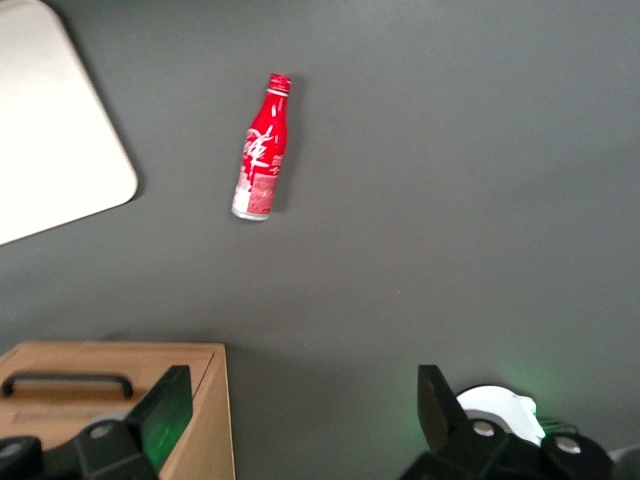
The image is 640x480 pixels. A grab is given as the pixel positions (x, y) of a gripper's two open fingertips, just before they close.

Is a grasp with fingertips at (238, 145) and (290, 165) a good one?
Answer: Yes

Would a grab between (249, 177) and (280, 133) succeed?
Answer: No

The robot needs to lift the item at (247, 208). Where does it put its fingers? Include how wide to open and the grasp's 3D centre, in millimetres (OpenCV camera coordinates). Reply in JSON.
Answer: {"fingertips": [[239, 141], [291, 156]], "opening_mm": 70, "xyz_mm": [-76, -119, 500]}

